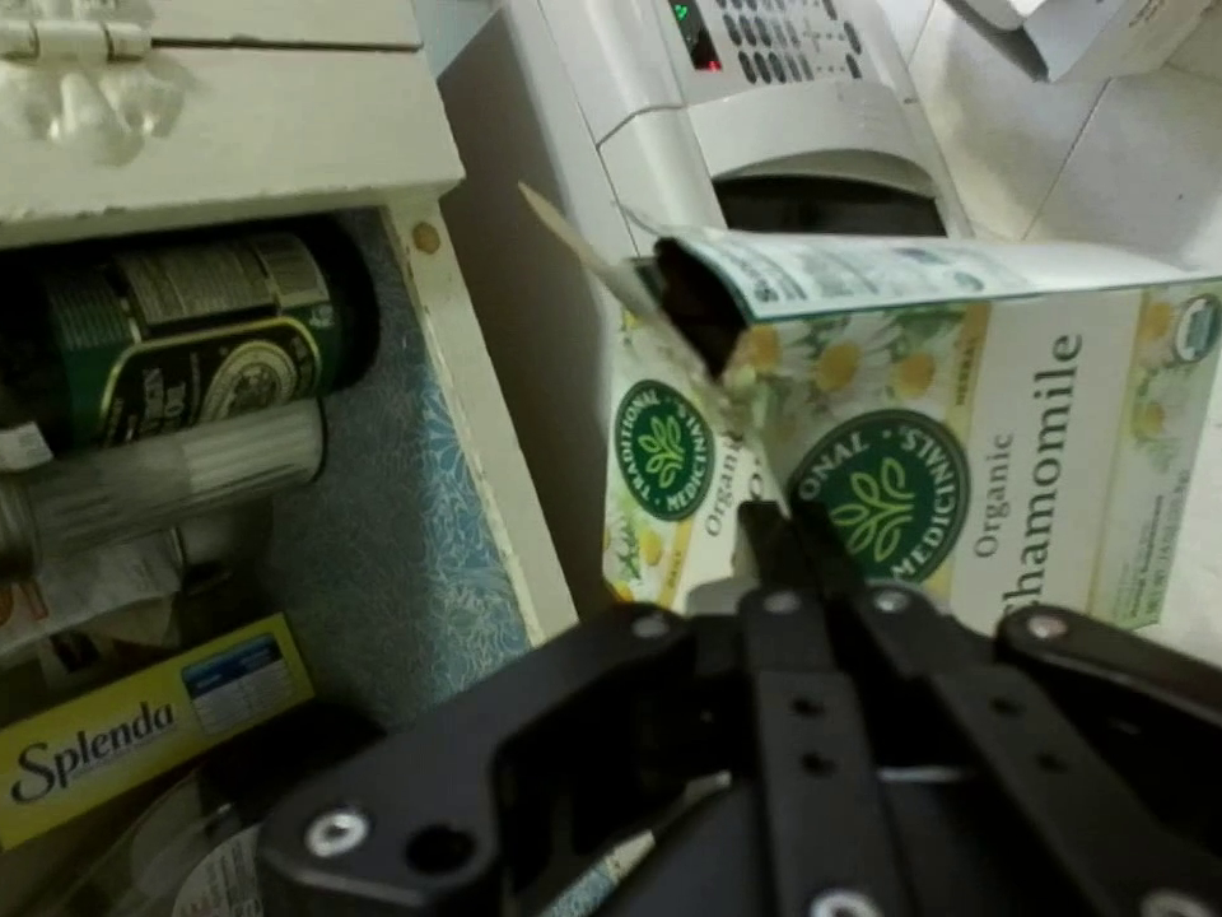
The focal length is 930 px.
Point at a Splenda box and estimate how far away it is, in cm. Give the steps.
Location: (135, 734)
Opposite edges: (99, 688), (142, 782)
Size in the image = √((142 - 99)² + (782 - 688)²) = 103 px
Actual size ≈ 4.8 cm
Depth = focal length · actual size / size in the image = 930 · 4.8 / 103 = 43.3 cm
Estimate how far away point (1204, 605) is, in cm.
53.0
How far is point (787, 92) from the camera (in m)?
0.424
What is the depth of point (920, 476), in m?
0.176
